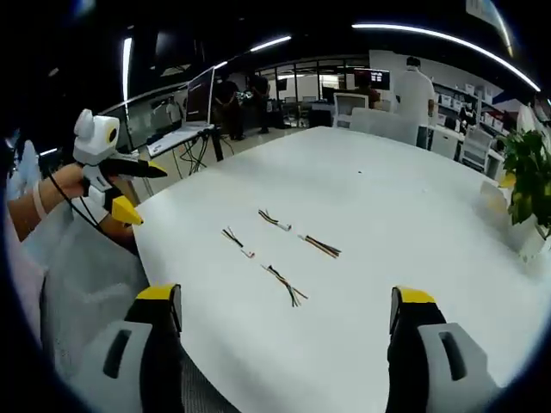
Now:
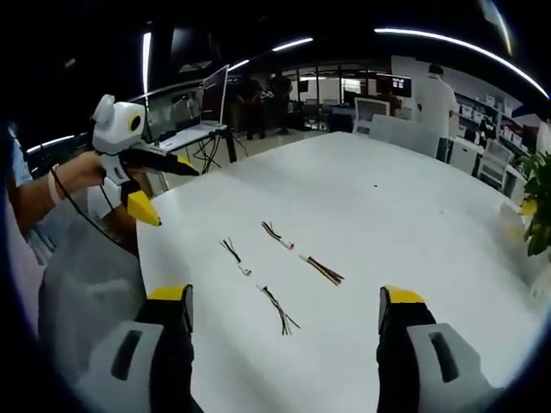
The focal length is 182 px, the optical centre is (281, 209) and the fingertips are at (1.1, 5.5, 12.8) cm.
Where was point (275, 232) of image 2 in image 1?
[272, 217]
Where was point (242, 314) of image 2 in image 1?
[251, 293]
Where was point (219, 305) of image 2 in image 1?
[226, 287]
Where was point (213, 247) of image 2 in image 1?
[214, 236]
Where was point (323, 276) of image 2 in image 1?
[321, 251]
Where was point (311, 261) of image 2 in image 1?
[308, 239]
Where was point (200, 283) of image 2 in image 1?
[205, 270]
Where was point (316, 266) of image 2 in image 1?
[314, 243]
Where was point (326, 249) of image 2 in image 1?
[323, 228]
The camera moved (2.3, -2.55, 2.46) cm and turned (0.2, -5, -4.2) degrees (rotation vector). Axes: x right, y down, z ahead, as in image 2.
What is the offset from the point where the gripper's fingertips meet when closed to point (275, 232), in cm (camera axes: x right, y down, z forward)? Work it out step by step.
Same point in image 1: (272, 217)
Lens distortion: too large to triangulate
Depth ≈ 34.5 cm
Right of the camera ≈ -1.0 cm
Down from the camera ≈ 4.5 cm
From the fingertips = (right, down, depth) - fingertips = (-1.0, 4.5, 34.5) - (1.1, 5.5, 12.8) = (-2.1, -1.0, 21.7) cm
Would the fingertips close on that exact spot? no
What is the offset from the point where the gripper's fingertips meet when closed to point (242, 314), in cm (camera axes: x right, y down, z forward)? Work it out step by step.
Same point in image 1: (251, 293)
Lens distortion: too large to triangulate
Depth ≈ 21.3 cm
Right of the camera ≈ -5.2 cm
Down from the camera ≈ 14.3 cm
From the fingertips = (right, down, depth) - fingertips = (-5.2, 14.3, 21.3) - (1.1, 5.5, 12.8) = (-6.3, 8.8, 8.5) cm
Would the fingertips close on that exact spot? no
